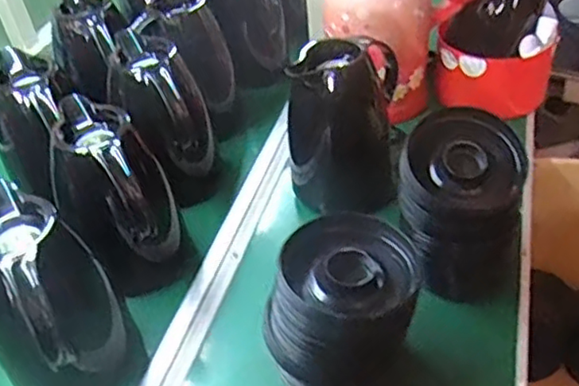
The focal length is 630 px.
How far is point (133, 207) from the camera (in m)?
0.634
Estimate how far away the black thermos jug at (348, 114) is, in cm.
77.5
